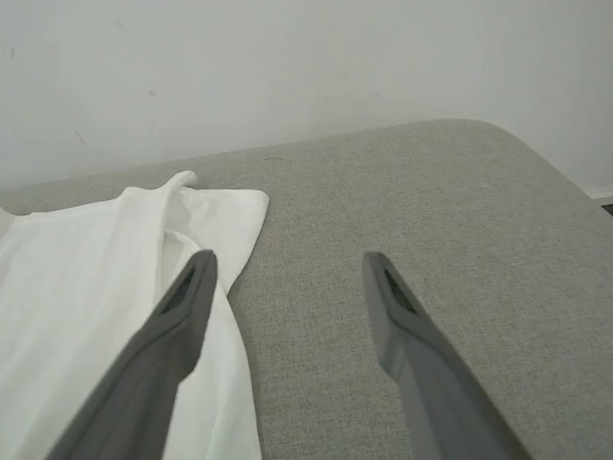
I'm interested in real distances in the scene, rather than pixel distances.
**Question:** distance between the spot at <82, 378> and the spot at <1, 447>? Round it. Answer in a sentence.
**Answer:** Measured in 3D, the distance from the spot at <82, 378> to the spot at <1, 447> is 2 inches.

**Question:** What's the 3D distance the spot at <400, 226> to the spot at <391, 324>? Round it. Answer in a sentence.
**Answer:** The spot at <391, 324> lies at a distance from the spot at <400, 226> of about 10 inches.

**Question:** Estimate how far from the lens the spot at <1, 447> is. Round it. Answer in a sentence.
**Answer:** Relative to the camera, the spot at <1, 447> sits at a depth of 8 inches.

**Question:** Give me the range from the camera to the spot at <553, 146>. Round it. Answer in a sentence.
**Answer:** As far as I can tell, the spot at <553, 146> is 27 inches from the camera.

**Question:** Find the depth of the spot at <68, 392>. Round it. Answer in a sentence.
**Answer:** The range from the camera to the spot at <68, 392> is 9 inches.

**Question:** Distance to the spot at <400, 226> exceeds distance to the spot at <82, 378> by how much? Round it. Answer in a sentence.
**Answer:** The spot at <400, 226> is more remote from the camera than the spot at <82, 378> by 4 inches.

